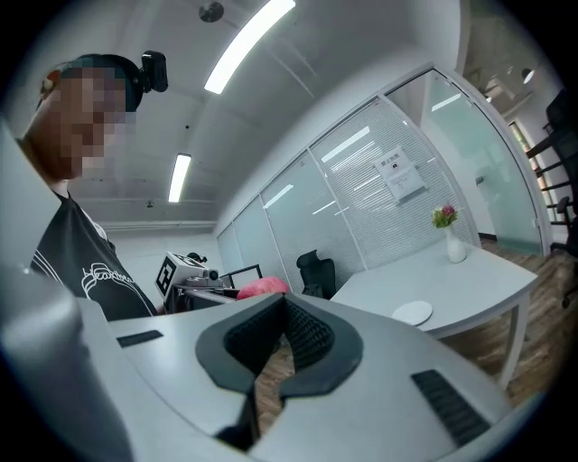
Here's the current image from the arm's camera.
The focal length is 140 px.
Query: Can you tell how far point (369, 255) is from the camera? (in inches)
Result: 49.8
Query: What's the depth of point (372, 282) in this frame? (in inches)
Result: 35.0
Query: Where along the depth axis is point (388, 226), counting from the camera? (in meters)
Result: 1.142
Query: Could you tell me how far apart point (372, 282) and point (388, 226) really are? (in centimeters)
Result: 60.3
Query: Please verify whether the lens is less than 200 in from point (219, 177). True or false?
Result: true
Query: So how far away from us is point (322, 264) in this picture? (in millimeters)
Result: 1476
